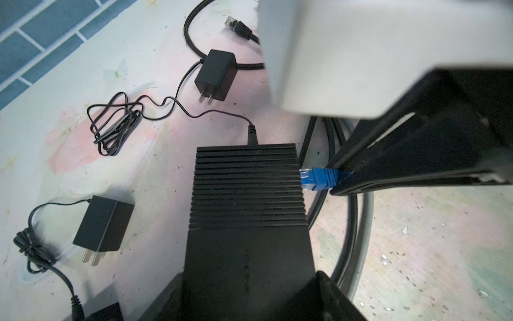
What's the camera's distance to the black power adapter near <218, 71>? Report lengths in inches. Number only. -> 8.5
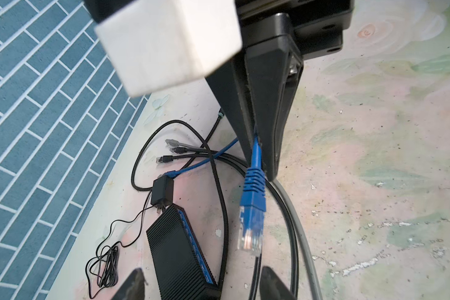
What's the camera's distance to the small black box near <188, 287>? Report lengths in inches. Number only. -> 9.7
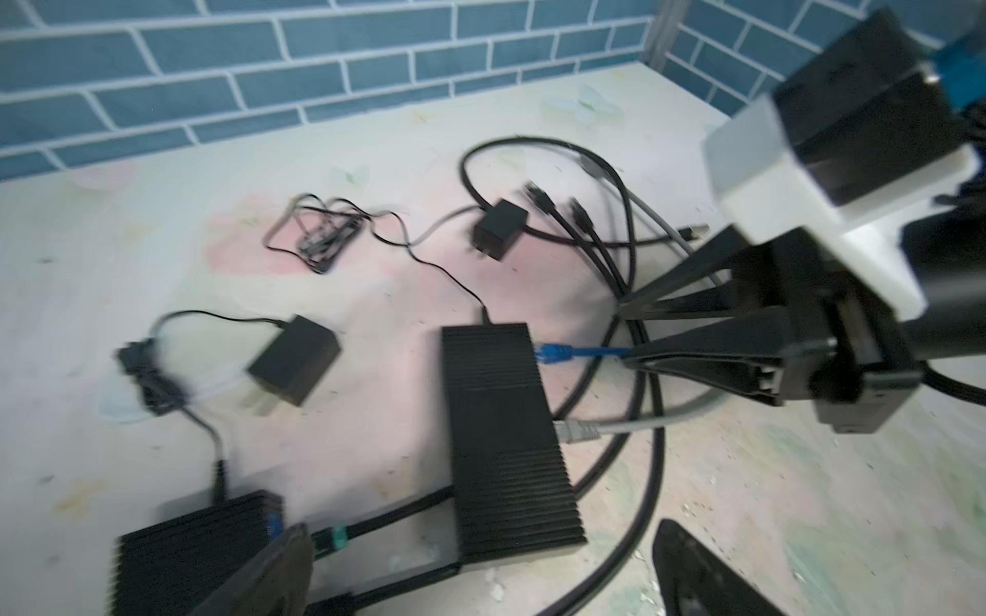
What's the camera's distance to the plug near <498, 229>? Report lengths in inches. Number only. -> 12.4
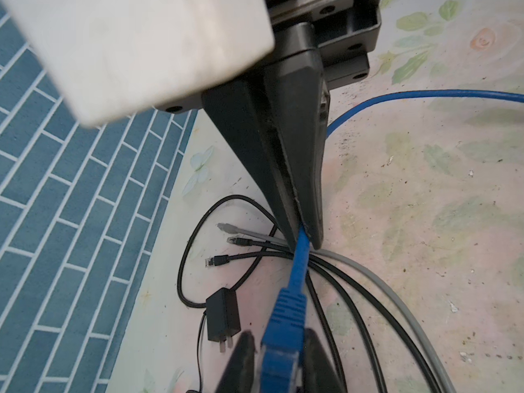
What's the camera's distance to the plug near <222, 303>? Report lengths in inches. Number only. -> 13.6
